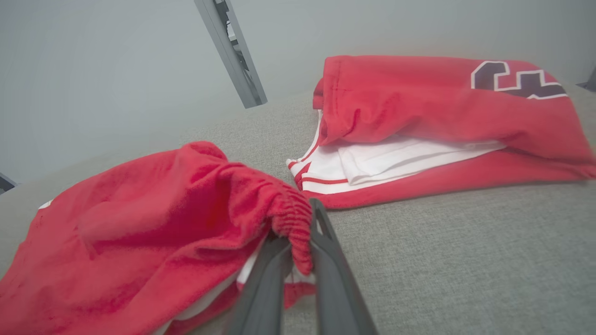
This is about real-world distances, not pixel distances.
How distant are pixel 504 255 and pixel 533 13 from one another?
750mm

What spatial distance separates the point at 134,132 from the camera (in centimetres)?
69.3

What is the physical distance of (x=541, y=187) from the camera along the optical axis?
14.2 centimetres

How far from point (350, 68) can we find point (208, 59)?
46.9 cm

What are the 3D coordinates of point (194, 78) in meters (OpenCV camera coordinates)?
(-0.268, -0.281, 0.596)

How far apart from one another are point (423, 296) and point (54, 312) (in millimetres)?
223

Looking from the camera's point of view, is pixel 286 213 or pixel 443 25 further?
pixel 443 25

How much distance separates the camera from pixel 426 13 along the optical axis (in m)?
0.51

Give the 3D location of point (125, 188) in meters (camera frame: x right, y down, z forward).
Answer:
(-0.155, 0.002, 0.205)

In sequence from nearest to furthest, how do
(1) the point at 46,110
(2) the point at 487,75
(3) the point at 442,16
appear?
(2) the point at 487,75, (3) the point at 442,16, (1) the point at 46,110

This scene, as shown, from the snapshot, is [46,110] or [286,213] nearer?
[286,213]

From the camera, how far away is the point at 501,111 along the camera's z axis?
0.15 meters

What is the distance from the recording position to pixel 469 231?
13.6 cm

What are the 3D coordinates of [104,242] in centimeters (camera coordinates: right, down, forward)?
(-12.9, 3.8, 15.1)

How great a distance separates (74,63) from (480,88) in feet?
2.71

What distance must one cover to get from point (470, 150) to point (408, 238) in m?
0.08

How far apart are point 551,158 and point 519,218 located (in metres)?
0.05

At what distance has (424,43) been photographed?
55.9 centimetres

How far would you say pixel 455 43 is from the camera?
1.840 feet

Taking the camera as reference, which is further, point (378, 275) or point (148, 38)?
point (148, 38)

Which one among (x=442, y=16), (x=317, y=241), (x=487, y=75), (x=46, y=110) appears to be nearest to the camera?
(x=317, y=241)

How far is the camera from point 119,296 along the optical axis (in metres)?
0.14

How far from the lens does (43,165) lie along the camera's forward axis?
763mm
